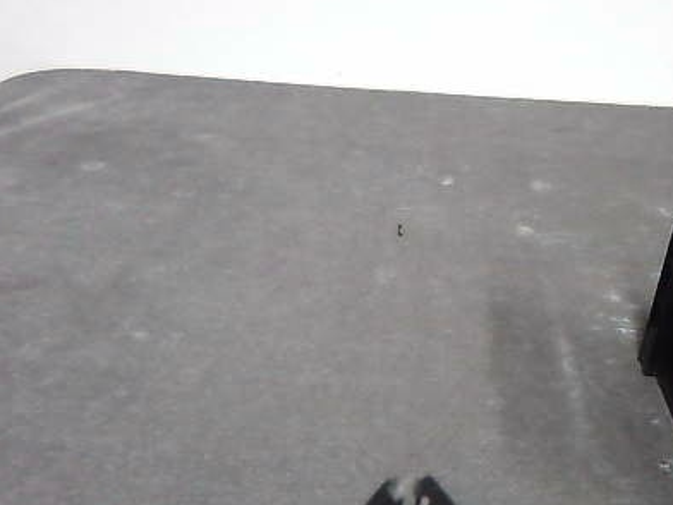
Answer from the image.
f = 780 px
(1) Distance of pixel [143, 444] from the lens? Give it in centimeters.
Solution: It's roughly 30.3 centimeters from the lens.
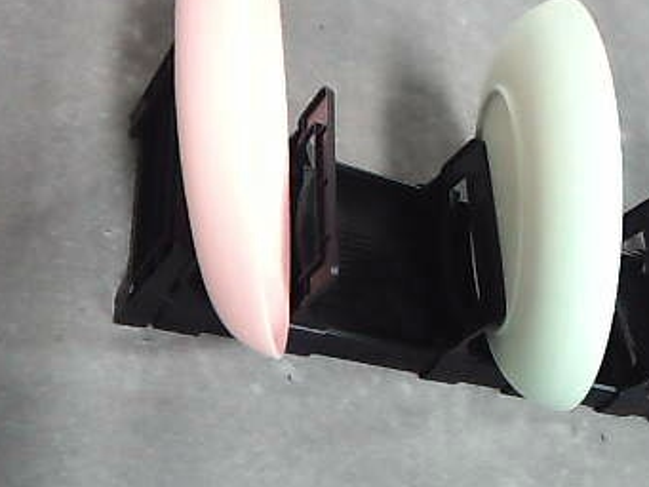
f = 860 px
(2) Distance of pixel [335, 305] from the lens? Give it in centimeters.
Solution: It's roughly 45.6 centimeters from the lens.
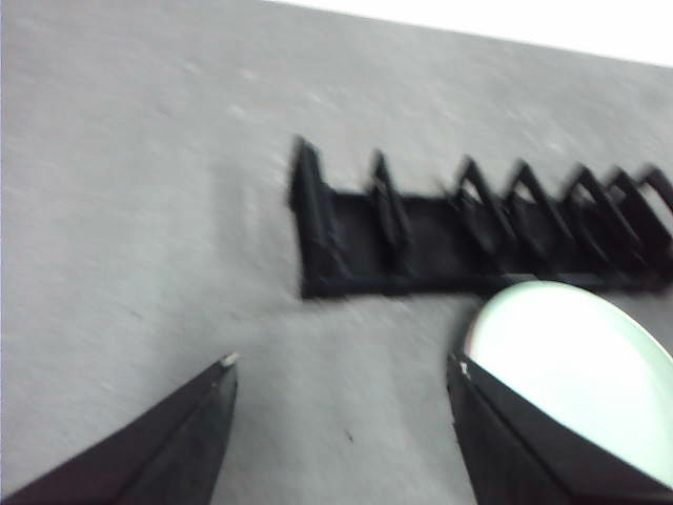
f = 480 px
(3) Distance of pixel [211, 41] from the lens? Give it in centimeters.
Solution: It's roughly 60.8 centimeters from the lens.
